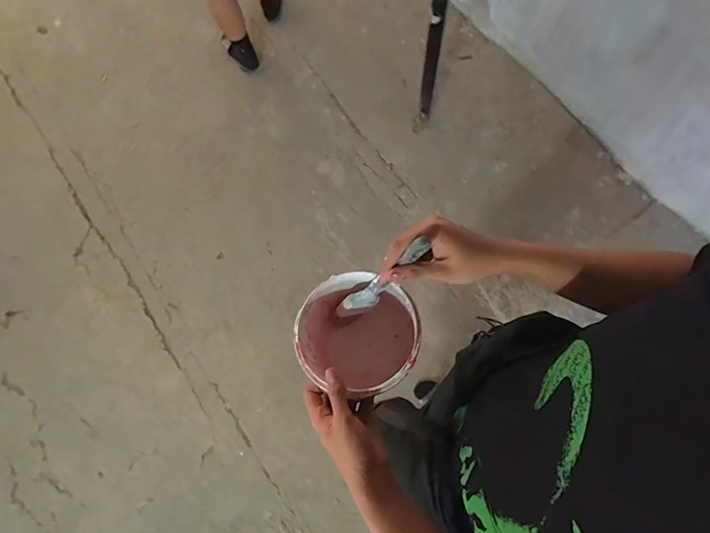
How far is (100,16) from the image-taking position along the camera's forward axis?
2.010 m

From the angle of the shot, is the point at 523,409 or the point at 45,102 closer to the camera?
the point at 523,409

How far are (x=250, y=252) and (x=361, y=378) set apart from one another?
1147mm

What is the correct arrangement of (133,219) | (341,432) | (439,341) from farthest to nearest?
(133,219), (439,341), (341,432)

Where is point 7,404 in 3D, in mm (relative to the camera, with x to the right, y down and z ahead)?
(-1298, 522, 1579)

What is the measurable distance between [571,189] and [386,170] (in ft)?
2.844

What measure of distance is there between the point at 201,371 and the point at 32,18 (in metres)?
1.890

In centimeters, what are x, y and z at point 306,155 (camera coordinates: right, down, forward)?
(-21.2, -50.0, 183.9)

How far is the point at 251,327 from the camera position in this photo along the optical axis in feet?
5.253

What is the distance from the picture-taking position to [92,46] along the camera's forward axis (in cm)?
197.6

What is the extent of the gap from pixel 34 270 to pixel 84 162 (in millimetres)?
497

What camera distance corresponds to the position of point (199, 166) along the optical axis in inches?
67.88

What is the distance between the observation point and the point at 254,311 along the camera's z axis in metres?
1.626

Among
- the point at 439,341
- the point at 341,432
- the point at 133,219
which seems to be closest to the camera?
the point at 341,432

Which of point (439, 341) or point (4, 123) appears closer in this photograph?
point (439, 341)

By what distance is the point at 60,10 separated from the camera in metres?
2.028

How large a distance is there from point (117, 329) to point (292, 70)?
135.5 cm

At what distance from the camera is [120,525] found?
4.689ft

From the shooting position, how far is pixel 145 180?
174.6 cm

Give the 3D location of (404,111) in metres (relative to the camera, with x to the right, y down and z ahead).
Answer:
(0.236, -0.721, 1.865)

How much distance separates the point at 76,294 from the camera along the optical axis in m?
1.681

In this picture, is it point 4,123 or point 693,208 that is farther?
point 4,123

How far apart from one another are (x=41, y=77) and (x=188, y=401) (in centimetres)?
162.3
